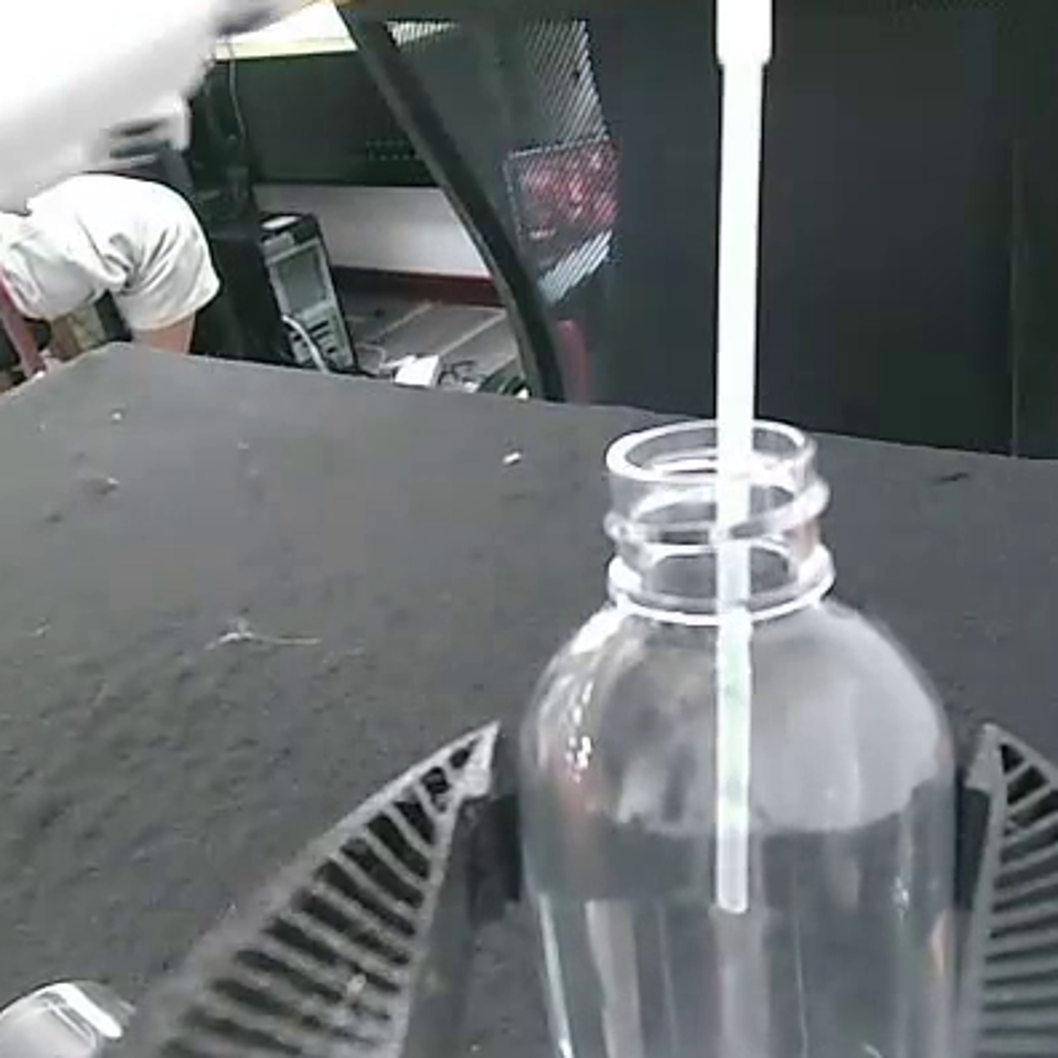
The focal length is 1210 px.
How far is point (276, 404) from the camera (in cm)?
64.2
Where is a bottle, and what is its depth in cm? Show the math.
Location: (752, 1053)
Edge pixels: (522, 814), (952, 814)
Size in the image = 952 − 522 = 430 px
Physical size ≈ 4.8 cm
Distance = focal length × physical size / size in the image = 1210 × 4.8 / 430 = 13.5 cm
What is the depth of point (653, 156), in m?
0.704
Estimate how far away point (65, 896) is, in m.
0.364
